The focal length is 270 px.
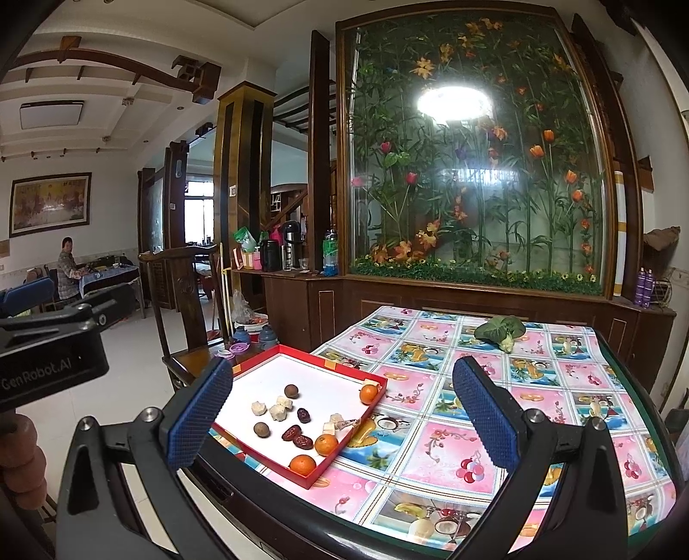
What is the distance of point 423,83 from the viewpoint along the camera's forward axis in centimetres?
133.6

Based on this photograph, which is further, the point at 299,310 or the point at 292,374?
the point at 299,310

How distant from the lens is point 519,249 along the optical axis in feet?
4.297

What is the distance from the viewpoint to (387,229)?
169.3 centimetres

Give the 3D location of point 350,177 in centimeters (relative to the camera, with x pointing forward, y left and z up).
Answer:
(172.1, -6.1, 73.5)

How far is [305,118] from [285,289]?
323.7 cm

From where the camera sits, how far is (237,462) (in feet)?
0.911

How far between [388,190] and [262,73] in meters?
1.962

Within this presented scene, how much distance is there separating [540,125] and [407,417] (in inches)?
68.35

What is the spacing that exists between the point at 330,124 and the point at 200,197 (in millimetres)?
3716

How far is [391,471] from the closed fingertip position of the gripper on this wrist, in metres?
0.261

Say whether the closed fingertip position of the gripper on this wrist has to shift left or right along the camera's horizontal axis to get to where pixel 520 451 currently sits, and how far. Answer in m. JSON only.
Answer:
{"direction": "right", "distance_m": 0.053}

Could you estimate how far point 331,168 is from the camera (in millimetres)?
1936

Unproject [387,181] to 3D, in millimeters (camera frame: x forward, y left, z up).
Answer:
(1618, -299, 671)

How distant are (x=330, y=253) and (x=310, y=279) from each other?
0.222 meters

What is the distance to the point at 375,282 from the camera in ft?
5.561

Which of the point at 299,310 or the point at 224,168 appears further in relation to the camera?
the point at 224,168

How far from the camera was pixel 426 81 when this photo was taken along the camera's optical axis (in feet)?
4.338

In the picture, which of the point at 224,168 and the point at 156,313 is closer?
the point at 156,313

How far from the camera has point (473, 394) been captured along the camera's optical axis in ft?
0.296

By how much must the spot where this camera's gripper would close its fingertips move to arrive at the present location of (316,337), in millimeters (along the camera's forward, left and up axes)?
(1741, 181, -340)

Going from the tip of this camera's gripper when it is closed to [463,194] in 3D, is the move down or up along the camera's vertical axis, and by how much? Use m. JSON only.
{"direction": "up", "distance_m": 0.574}

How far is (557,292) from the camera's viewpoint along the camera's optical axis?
1166 mm

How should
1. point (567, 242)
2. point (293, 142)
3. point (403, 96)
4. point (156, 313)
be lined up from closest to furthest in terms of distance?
point (156, 313), point (567, 242), point (403, 96), point (293, 142)

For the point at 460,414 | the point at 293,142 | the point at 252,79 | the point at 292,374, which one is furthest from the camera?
the point at 293,142

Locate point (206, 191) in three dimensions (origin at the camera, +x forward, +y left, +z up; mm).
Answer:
(4712, 2783, 1919)

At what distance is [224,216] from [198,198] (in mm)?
3091
